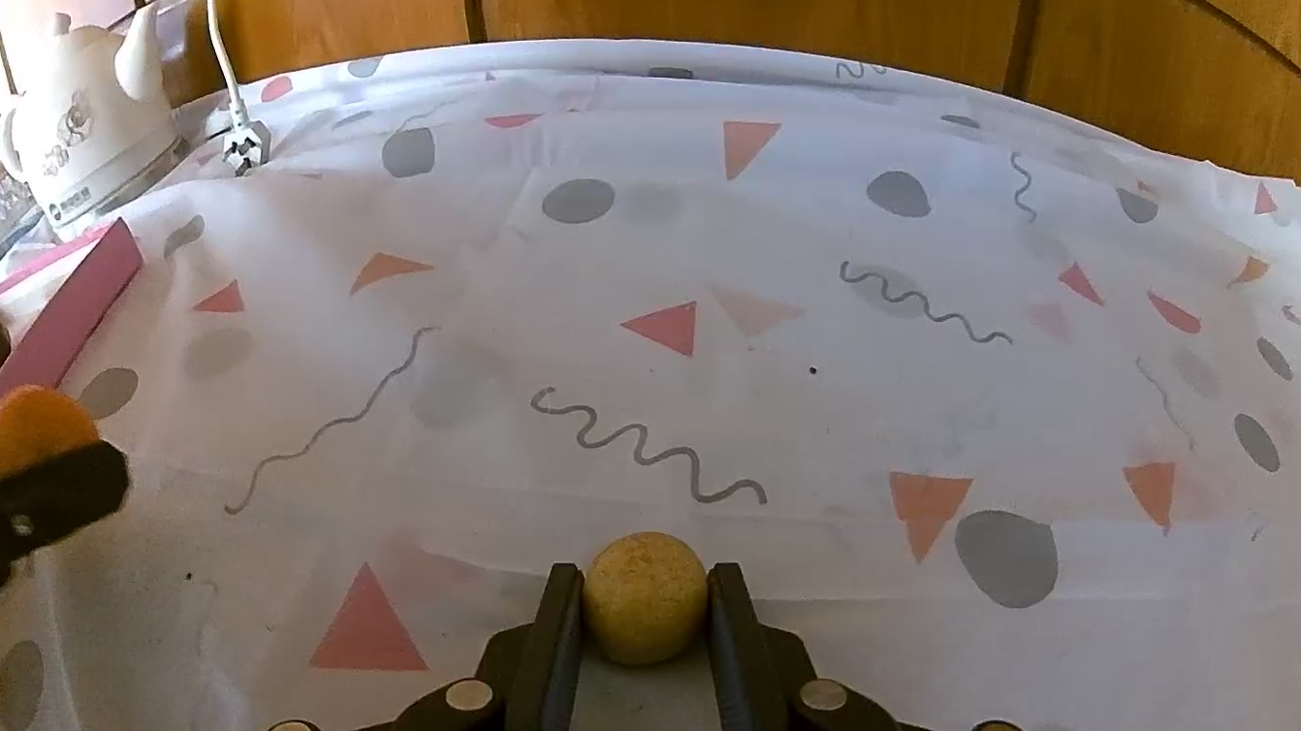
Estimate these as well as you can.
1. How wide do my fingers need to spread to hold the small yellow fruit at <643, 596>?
About 24 mm.
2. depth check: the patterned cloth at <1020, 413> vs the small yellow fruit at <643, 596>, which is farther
The patterned cloth.
